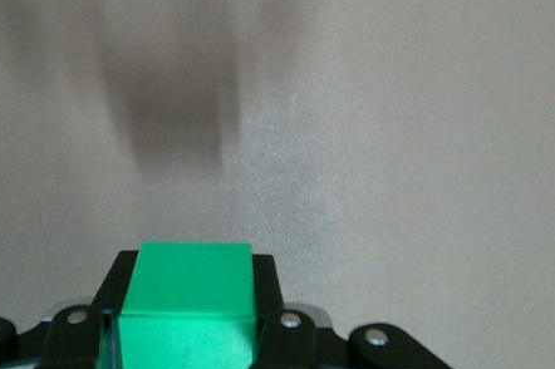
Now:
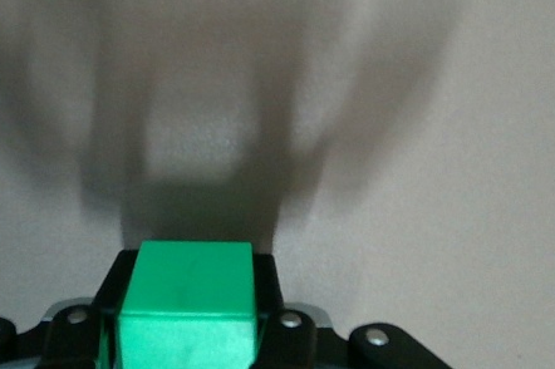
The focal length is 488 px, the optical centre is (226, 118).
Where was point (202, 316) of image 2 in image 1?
moved
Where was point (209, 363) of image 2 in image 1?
moved
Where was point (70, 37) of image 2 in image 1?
hidden
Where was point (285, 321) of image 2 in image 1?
on the gripper
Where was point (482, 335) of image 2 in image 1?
out of view
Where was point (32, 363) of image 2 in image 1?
on the gripper
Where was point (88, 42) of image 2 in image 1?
hidden
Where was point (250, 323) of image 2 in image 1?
moved
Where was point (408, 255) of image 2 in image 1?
out of view
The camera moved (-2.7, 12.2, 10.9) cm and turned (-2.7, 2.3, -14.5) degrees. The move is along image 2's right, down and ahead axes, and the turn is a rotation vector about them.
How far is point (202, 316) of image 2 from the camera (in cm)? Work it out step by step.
Match in image 1: it moved, so can't triangulate
Depth by eye ~ 11.3 cm
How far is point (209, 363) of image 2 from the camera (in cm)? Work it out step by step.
Match in image 1: it moved, so can't triangulate
Depth by eye ~ 11.6 cm
